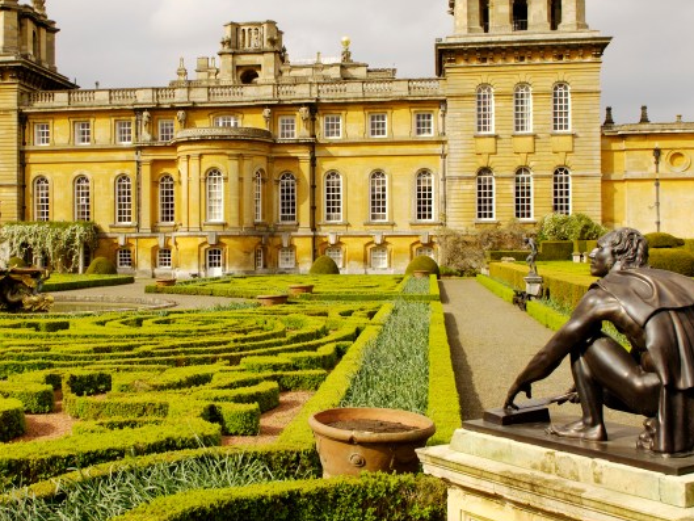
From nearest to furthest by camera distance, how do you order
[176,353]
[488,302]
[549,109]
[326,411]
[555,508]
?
[555,508] < [326,411] < [176,353] < [488,302] < [549,109]

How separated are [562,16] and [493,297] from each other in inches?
740

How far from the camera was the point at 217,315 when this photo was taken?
14.4 metres

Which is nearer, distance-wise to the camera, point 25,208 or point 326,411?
point 326,411

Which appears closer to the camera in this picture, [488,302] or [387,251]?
[488,302]

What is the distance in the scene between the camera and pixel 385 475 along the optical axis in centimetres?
538

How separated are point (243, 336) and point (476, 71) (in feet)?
91.0

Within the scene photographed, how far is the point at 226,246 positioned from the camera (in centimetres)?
3553

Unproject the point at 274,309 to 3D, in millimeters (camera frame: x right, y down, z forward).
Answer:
(-1420, 942, 15828)

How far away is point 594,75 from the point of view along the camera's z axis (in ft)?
118

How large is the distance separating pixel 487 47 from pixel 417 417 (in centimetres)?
3188

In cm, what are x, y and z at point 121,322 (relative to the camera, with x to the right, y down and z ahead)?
(-377, 103, 1333)

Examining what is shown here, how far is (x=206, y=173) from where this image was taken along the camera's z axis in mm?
35543

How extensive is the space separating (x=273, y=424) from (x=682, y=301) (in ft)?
16.3

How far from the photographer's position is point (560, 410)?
8493mm

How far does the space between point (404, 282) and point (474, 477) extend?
21574mm

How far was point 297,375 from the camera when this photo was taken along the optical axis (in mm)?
8877

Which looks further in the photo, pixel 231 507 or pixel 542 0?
pixel 542 0

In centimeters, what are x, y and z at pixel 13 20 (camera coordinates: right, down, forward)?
(-1636, -1180, 3836)

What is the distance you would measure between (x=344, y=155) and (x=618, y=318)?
3535 centimetres

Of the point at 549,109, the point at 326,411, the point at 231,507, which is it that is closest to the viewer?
the point at 231,507

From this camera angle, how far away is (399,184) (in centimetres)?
3799

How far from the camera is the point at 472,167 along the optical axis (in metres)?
36.4
